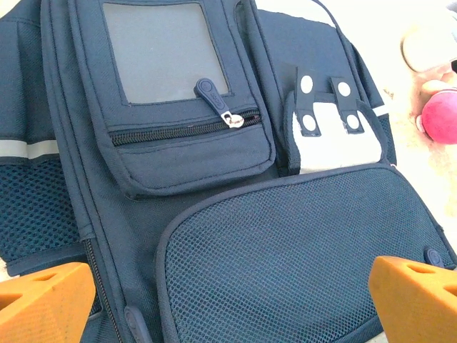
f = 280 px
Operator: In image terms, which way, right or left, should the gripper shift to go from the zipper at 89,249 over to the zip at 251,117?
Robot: Right
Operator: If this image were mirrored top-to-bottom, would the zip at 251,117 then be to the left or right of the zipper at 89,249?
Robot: Right
